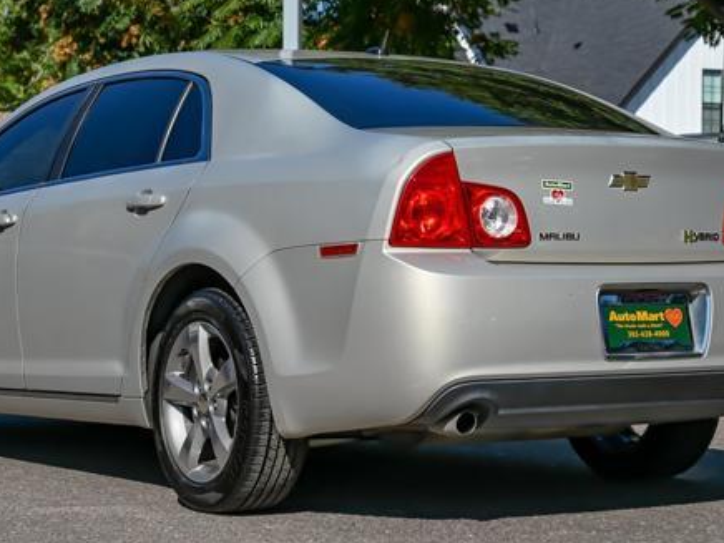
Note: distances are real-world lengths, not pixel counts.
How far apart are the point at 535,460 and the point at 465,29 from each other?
53.0ft

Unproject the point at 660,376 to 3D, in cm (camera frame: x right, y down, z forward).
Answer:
(92, 32, 590)

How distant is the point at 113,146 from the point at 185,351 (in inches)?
41.4

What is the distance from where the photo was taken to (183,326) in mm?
6400

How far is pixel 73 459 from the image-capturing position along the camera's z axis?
313 inches

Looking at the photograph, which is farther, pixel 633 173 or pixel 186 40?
pixel 186 40

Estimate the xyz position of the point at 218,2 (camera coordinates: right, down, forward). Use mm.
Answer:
(-1705, -3193, 22652)

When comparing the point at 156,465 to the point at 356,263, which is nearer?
the point at 356,263

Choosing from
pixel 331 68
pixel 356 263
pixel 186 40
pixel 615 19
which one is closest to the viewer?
pixel 356 263

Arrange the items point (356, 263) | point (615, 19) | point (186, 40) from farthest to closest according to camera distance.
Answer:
point (615, 19) → point (186, 40) → point (356, 263)

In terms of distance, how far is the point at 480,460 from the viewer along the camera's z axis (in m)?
7.91

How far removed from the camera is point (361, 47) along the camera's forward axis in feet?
72.5

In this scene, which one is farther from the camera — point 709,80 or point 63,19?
point 709,80

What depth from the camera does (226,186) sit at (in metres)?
6.27

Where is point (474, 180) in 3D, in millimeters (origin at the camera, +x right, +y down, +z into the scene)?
(335, -273, 5718)

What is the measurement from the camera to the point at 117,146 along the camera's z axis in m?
7.08

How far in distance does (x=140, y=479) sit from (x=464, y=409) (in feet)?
6.74

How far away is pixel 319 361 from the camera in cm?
580

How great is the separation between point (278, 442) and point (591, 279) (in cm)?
113

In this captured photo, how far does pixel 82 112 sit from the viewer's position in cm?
742

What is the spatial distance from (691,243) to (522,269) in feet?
2.27

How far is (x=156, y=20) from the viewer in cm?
2489

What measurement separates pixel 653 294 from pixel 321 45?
54.4ft
